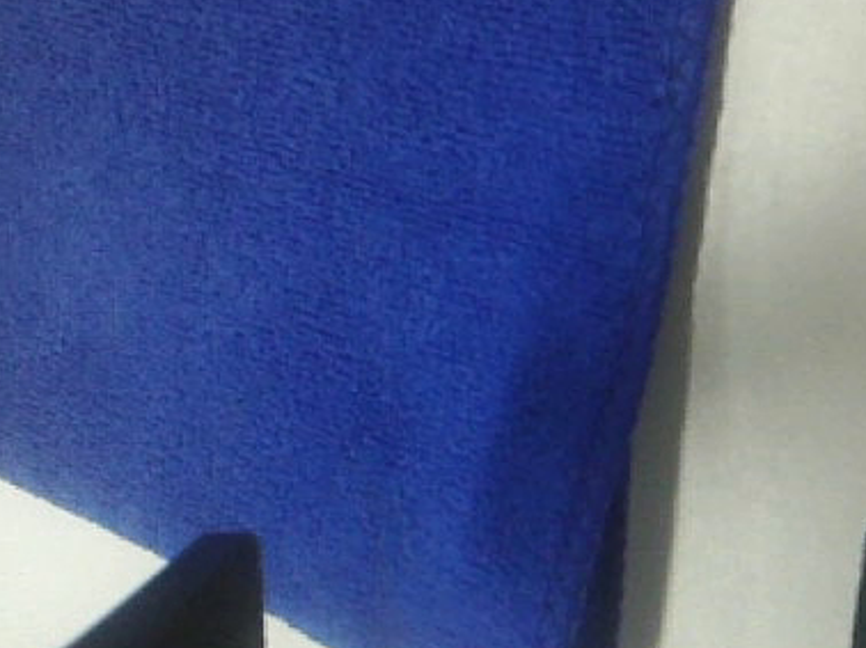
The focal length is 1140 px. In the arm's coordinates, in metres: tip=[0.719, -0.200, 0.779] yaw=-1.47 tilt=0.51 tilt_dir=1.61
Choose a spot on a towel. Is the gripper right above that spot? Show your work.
Towel: at (257, 133)
Where the gripper would land: (671, 483)
Offset right in the image: about -0.063 m
Offset up in the image: about 0.040 m
Image right, in the arm's axes = (cos(yaw), sin(yaw)) = (cos(-1.47), sin(-1.47)) = (0.101, -0.995)
Image up, in the arm's axes = (-sin(yaw), cos(yaw)) = (0.995, 0.101)
Move = offset right * image right + offset up * image up = -0.063 * (0.101, -0.995) + 0.040 * (0.995, 0.101) = (0.033, 0.067) m
New position = tip + move = (0.719, -0.200) + (0.033, 0.067) = (0.752, -0.133) m
Distance to move = sqrt(0.033^2 + 0.067^2) = 0.075 m
Lined up (within 0.02 m)? 0.075 >= 0.02, so no
